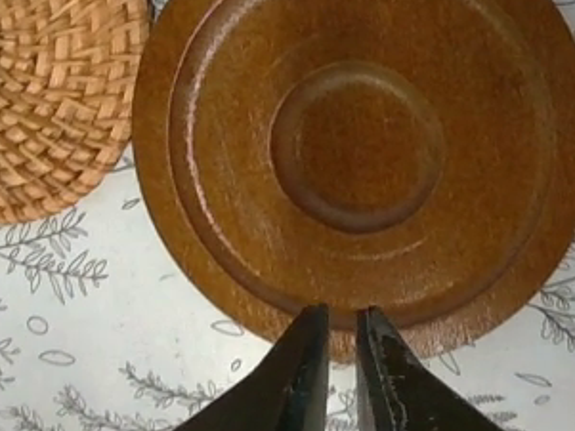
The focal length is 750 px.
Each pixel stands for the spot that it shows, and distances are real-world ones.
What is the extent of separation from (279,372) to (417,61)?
0.088 m

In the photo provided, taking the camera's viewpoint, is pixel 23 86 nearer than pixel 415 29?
No

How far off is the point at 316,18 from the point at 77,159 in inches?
2.93

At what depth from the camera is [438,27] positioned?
16.2 cm

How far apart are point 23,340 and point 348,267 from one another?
4.14 inches

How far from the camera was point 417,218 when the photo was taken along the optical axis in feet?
0.576

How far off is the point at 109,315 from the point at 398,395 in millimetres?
138

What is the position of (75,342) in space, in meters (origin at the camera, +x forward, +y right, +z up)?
(0.222, -0.061, -0.037)

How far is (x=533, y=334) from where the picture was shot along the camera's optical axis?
186 millimetres

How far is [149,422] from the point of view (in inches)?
8.78

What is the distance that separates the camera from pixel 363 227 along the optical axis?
0.180 m

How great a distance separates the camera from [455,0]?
0.522 feet

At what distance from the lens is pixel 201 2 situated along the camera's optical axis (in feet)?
0.567

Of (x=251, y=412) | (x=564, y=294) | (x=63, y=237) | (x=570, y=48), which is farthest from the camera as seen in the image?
(x=63, y=237)

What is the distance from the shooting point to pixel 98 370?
22.3 cm

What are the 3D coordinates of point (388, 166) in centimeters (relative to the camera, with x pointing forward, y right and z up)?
(17.7, 2.4, 1.2)

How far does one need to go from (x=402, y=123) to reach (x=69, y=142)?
0.087 meters

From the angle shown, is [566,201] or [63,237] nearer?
[566,201]

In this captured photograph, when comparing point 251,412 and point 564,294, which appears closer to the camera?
point 251,412

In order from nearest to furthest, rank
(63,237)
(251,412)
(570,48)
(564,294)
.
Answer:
(251,412)
(570,48)
(564,294)
(63,237)

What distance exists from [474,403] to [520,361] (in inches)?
0.68

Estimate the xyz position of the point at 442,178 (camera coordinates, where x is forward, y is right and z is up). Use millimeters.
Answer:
(172, 36, 9)

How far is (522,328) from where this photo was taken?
0.186 m
